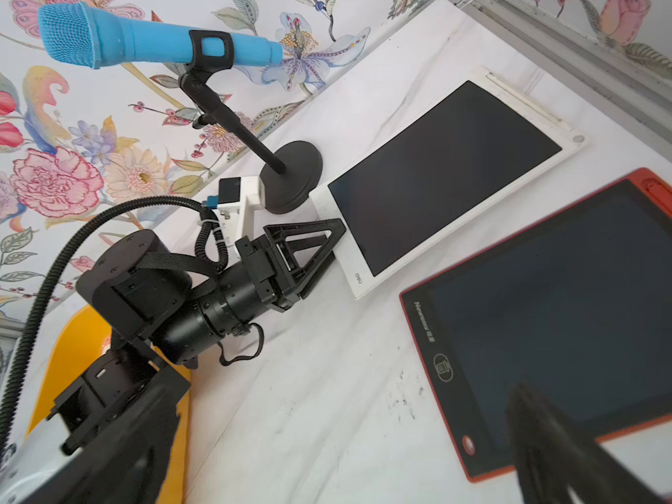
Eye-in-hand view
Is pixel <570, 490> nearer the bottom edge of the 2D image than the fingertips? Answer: Yes.
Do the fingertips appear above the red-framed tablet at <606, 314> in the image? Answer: No.
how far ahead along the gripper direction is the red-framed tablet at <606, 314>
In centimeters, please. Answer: Ignoring sideways offset, the red-framed tablet at <606, 314> is ahead of the fingertips along the gripper's axis by 12 centimeters.
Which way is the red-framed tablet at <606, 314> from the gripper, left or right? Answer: Horizontally, the red-framed tablet at <606, 314> is offset from the gripper to the right.
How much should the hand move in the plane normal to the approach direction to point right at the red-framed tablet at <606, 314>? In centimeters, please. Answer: To line the gripper up with the red-framed tablet at <606, 314> in its own frame, it should move 19 centimeters right and 7 centimeters down.
